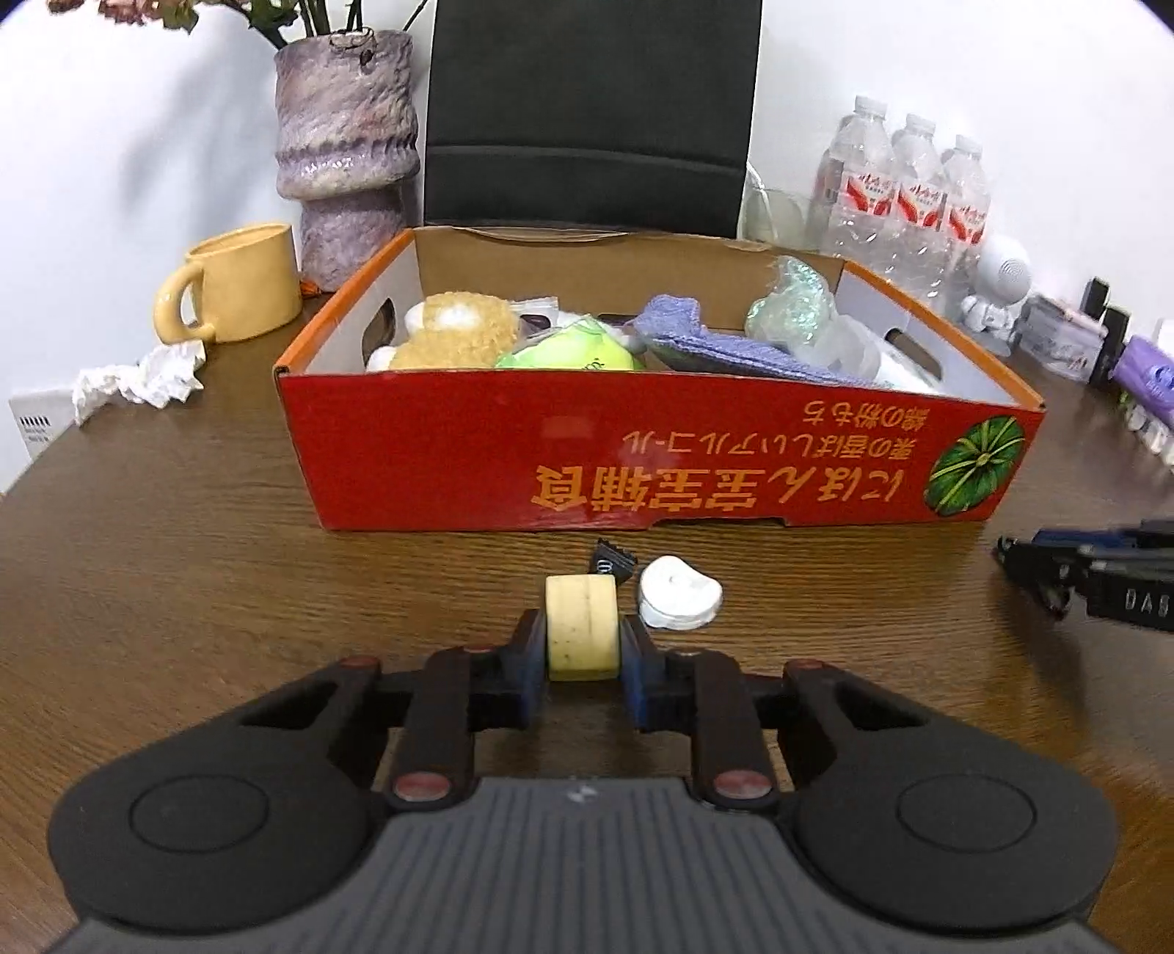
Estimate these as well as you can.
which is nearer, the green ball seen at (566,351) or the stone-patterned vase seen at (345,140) The green ball.
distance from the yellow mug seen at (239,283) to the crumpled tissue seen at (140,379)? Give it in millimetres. 106 mm.
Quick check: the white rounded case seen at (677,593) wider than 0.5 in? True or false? True.
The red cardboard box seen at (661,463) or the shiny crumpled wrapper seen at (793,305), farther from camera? The shiny crumpled wrapper.
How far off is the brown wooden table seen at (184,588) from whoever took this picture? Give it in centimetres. 17.4 cm.
